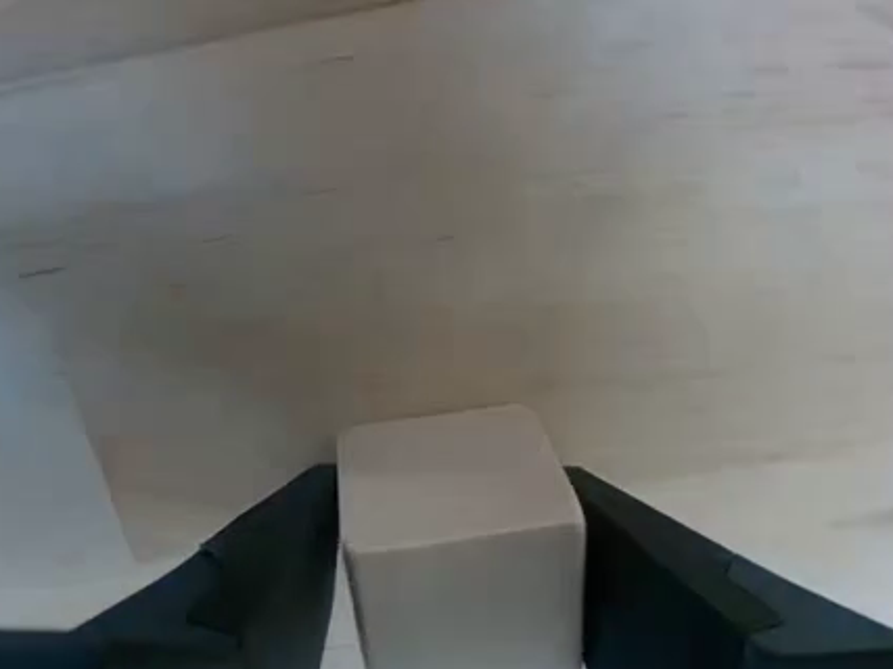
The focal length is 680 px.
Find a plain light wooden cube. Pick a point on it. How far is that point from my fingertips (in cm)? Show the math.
Where the fingertips would meet: at (454, 501), depth ≈ 11.0 cm
Plain light wooden cube: at (463, 529), depth ≈ 8.1 cm
Forward = object depth − fingertip depth = 8.1 − 11.0 = -2.9 cm
Right of the fingertips ≈ -0.2 cm
Down from the fingertips ≈ -0.1 cm
Distance = √(forward² + right² + down²) = √((-2.9)² + (-0.2)² + (-0.1)²) = 2.9 cm
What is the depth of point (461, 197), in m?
0.092
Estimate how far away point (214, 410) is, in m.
0.103
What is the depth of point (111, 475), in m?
0.106
